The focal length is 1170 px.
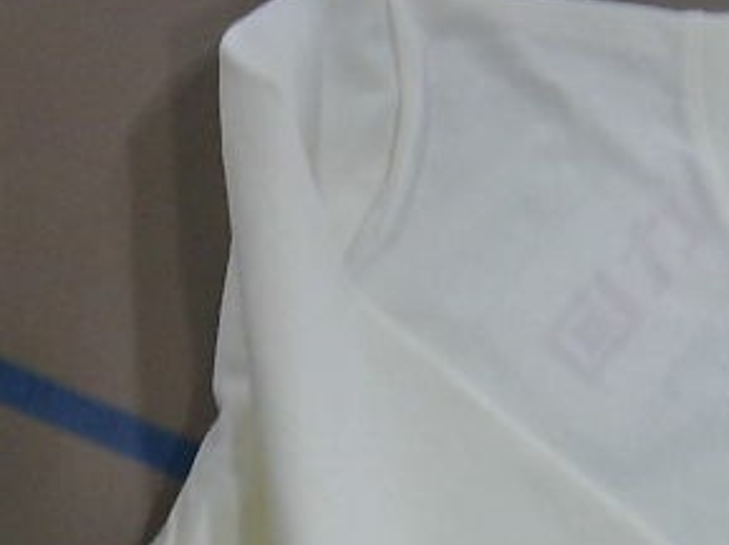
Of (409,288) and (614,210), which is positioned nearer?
(409,288)

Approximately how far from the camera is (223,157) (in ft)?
1.029

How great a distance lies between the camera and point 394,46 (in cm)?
34.5

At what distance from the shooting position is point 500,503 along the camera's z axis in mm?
303

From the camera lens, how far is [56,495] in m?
0.265

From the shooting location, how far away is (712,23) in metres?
0.392

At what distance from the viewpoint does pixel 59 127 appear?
0.984 ft

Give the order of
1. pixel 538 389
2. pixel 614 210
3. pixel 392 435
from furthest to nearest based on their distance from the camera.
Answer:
pixel 614 210 > pixel 538 389 > pixel 392 435

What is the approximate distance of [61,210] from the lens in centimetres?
29.2

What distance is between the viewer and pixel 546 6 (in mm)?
370

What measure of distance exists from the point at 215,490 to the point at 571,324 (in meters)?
0.116

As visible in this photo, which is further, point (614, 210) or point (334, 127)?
point (614, 210)

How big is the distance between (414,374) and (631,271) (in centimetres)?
7.6

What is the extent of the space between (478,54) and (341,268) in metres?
0.086

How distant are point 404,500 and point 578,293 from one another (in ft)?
0.270

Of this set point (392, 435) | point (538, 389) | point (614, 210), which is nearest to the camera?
point (392, 435)

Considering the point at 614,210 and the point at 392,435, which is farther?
the point at 614,210

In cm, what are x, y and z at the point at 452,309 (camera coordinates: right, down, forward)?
(2.3, 1.0, 32.0)

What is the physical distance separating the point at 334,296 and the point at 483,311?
0.045 metres

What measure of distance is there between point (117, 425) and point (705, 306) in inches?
6.86

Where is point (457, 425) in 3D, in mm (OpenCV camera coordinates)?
(24, 40, 307)

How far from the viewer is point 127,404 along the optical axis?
0.279 metres

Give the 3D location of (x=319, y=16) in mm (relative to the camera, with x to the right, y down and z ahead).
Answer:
(-13, -71, 337)
